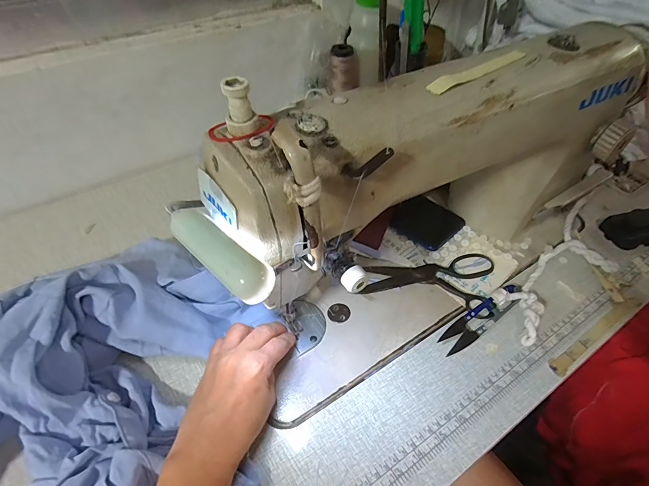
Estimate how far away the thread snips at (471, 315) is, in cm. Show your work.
Endpoints: (449, 351), (520, 290)
Actual size ≈ 10.1 cm
Size in pixels = √((520 - 449)² + (351 - 290)²) = 94 px
Focal length ≈ 370 px
Distance = focal length × actual size / size in pixels = 370 × 10.1 / 94 = 39.8 cm
